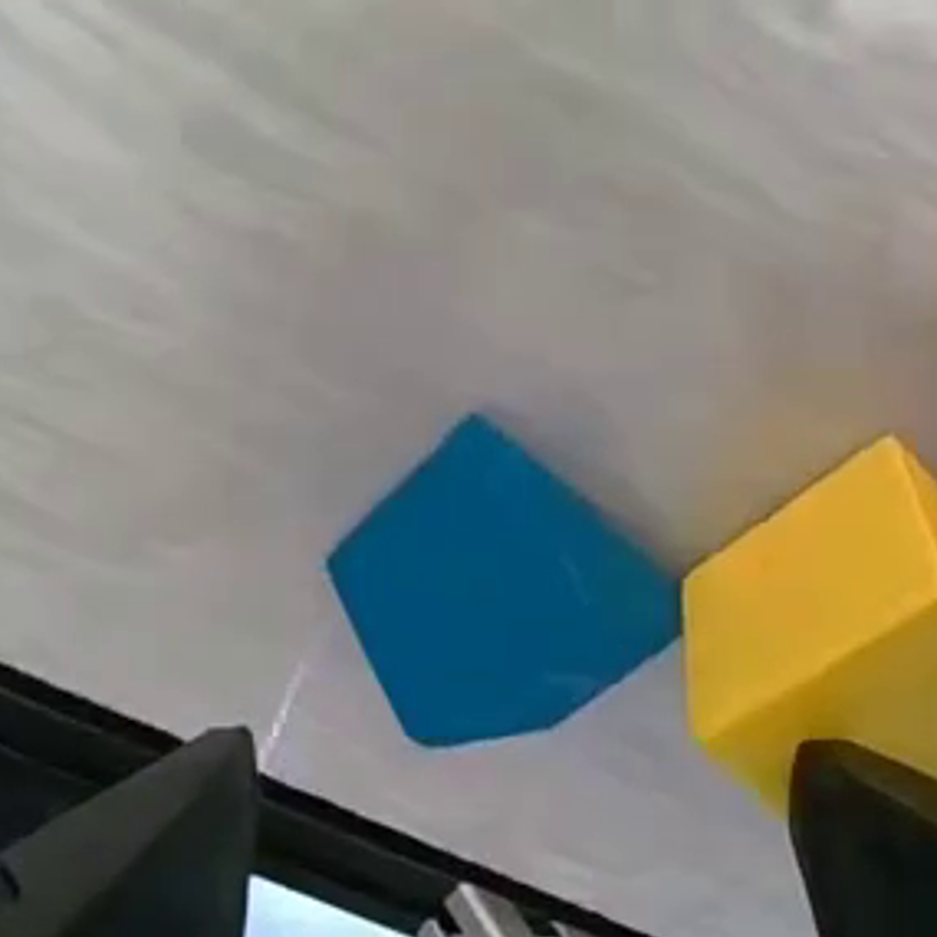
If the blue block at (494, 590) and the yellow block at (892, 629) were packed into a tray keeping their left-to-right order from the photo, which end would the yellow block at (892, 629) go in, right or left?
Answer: Right.
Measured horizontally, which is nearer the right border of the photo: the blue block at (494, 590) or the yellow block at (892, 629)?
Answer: The yellow block.
